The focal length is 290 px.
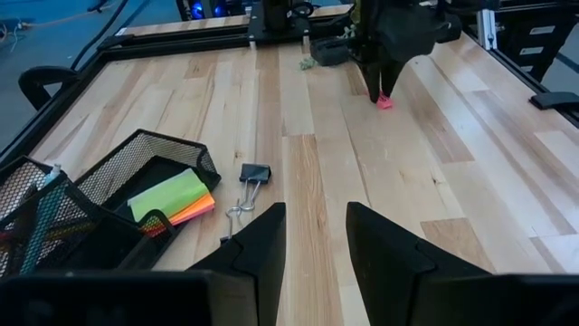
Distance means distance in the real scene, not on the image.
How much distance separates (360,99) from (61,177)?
0.371m

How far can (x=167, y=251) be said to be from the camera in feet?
0.937

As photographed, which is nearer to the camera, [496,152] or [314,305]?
[314,305]

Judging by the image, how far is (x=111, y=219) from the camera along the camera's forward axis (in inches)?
10.64

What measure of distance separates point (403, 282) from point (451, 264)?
0.011 metres

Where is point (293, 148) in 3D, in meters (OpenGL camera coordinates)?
(0.003, 0.022, -0.375)

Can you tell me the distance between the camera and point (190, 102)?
472 mm

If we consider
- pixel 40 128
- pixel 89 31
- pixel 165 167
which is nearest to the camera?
pixel 165 167

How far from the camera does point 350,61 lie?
0.524 metres

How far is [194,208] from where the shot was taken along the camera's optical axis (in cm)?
29.8

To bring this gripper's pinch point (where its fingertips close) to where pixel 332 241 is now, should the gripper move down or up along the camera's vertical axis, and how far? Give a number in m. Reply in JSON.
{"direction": "down", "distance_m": 0.053}

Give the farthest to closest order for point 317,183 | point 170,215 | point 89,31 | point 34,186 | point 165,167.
point 89,31, point 165,167, point 317,183, point 170,215, point 34,186

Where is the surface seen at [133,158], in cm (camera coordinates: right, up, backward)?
(-18.6, 0.9, -34.3)

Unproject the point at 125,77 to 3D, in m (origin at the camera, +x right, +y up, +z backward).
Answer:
(-0.314, 0.168, -0.550)

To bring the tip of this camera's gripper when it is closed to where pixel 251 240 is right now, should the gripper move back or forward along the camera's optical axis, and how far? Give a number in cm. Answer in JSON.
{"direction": "back", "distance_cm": 3.6}

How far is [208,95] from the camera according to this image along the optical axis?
48.3 centimetres

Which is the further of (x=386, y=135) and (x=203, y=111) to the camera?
(x=203, y=111)

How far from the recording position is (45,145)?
421 millimetres

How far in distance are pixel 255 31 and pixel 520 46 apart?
0.566 meters

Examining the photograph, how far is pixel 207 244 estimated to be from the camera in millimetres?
287

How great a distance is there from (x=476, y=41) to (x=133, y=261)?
0.643 m

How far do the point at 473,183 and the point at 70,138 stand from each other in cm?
53.9

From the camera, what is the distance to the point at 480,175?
0.320 metres

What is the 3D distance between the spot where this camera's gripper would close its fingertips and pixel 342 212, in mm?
199

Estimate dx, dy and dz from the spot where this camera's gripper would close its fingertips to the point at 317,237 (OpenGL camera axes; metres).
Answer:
(0.015, -0.050, -0.173)

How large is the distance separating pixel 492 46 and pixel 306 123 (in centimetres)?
38.7

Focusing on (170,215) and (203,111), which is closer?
(170,215)
